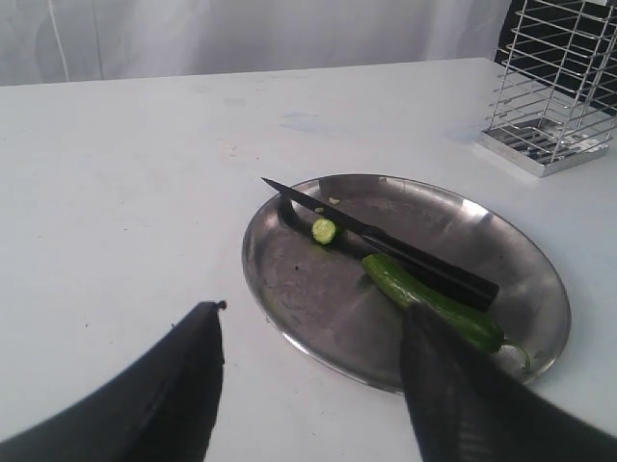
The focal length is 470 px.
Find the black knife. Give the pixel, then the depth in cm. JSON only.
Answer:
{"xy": [405, 255], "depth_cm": 37.2}

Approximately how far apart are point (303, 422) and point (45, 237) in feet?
0.813

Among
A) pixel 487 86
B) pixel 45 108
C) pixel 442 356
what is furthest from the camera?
pixel 487 86

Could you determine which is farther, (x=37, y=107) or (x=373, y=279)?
(x=37, y=107)

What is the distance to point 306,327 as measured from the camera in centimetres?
31.3

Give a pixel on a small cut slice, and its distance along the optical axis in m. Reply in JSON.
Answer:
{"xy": [324, 231], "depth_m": 0.393}

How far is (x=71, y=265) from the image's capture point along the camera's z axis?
1.137 ft

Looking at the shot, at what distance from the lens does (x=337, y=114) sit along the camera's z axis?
2.194ft

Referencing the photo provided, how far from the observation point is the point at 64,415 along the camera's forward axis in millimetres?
70

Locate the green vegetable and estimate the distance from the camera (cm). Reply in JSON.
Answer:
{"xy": [425, 297], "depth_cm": 32.3}

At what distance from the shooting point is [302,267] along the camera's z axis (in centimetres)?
36.6

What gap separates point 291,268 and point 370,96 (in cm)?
46.0

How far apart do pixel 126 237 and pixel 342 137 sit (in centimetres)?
31.1

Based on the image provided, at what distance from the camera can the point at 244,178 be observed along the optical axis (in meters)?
0.482

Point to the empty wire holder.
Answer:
(559, 88)

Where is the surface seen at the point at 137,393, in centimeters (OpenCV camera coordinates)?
(-2.7, 2.9, 7.6)

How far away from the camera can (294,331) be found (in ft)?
1.013

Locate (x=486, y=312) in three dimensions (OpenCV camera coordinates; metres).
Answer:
(0.129, 0.074, 0.345)

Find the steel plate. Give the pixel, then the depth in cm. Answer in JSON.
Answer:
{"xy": [290, 279], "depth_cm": 35.2}

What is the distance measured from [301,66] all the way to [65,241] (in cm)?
56.2

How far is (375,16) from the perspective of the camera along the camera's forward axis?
2.745ft

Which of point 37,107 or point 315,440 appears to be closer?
point 315,440
